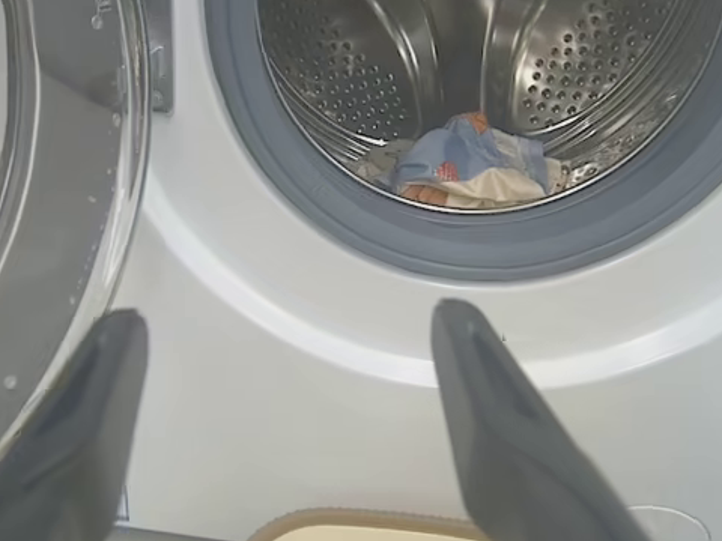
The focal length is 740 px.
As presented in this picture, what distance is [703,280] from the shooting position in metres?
0.490

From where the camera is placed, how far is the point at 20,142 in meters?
0.301

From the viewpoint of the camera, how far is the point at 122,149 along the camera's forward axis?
0.275 m

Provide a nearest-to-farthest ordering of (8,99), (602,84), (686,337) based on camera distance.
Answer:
(8,99) < (686,337) < (602,84)

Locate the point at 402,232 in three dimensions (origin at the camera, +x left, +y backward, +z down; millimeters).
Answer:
(-28, -488, -25)

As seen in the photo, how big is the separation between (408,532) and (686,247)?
26.9 cm

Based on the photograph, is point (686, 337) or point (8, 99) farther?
point (686, 337)

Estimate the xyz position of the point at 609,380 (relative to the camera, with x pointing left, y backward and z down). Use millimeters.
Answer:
(-169, -511, 75)

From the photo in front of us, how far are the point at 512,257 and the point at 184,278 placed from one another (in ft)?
0.714

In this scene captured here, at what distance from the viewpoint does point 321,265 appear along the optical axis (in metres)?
0.498

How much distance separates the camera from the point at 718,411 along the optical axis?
0.521 metres

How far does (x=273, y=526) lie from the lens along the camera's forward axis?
49.9 centimetres

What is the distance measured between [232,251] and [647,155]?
0.279m

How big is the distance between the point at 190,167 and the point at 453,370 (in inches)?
15.65

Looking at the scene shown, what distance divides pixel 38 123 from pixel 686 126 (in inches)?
14.79

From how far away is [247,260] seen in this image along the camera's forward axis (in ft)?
1.630

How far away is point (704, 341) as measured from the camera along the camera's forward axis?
0.492 metres

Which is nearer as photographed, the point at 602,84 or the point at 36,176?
the point at 36,176

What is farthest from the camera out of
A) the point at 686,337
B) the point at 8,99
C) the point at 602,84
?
the point at 602,84

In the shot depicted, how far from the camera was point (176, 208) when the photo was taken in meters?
0.476

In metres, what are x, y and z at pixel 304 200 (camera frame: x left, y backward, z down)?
(0.036, -0.474, -0.045)
